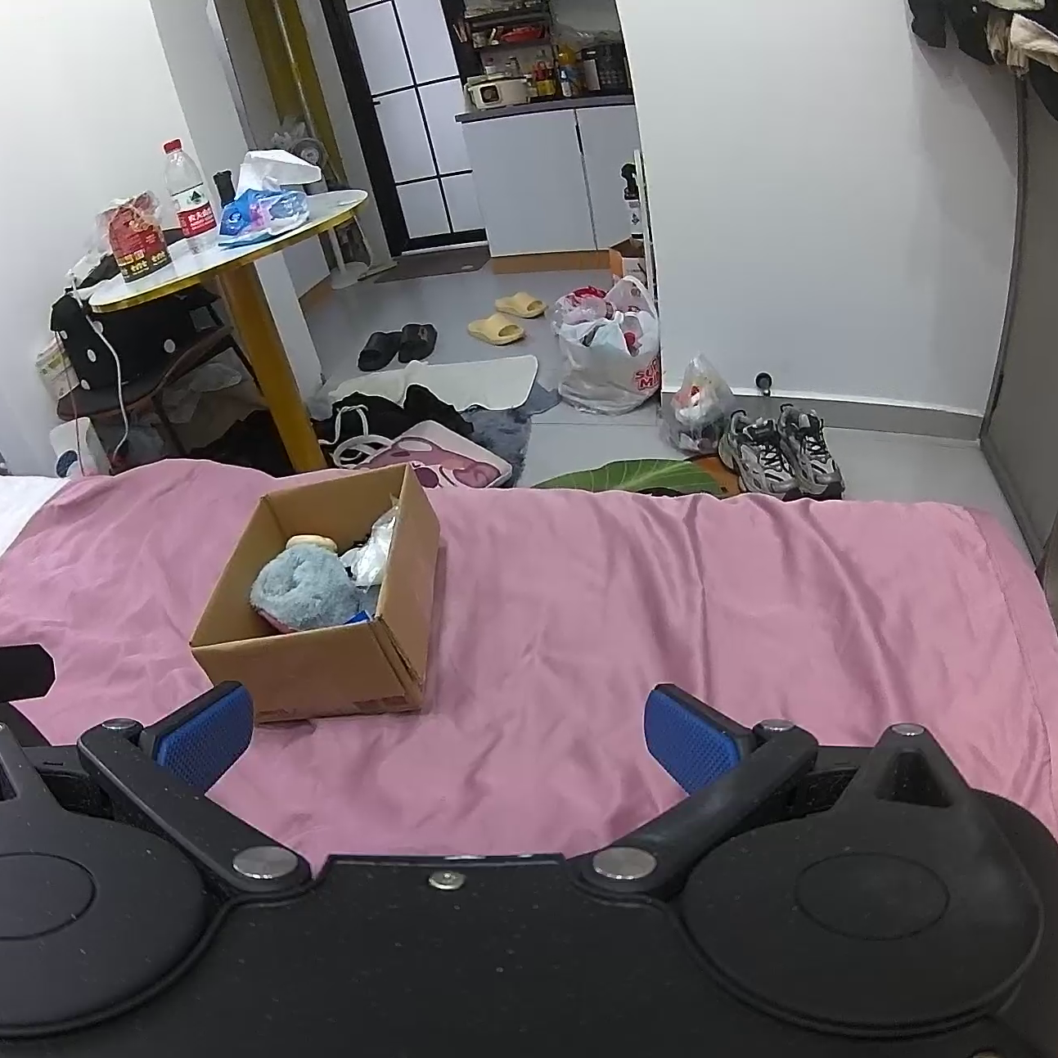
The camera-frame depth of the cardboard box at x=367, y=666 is 390 mm.
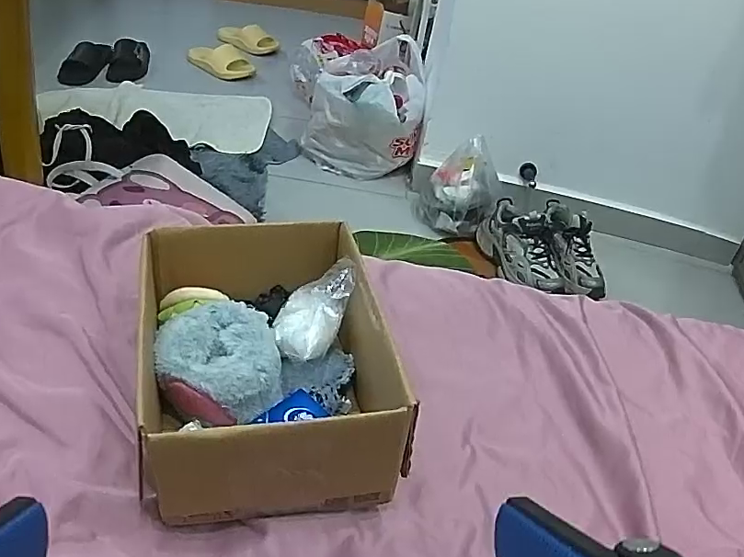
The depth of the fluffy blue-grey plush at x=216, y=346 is 445 mm.
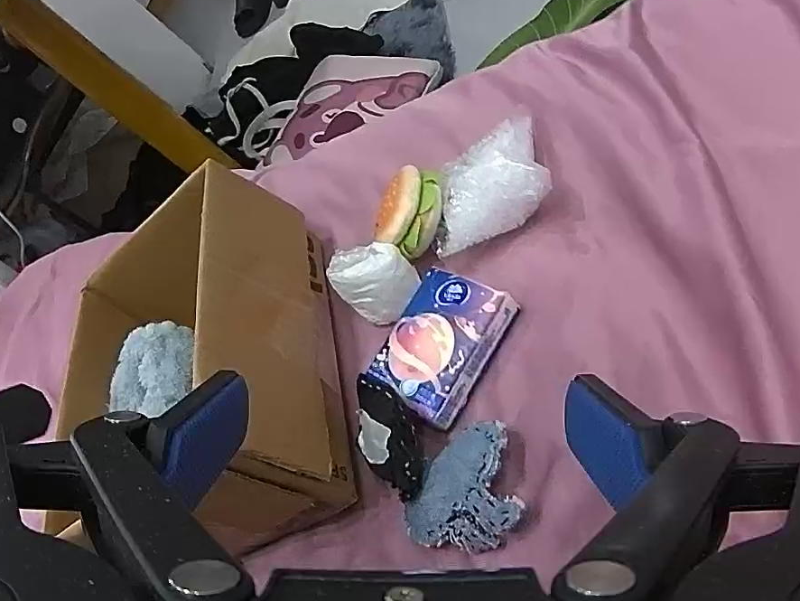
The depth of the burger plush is 344 mm.
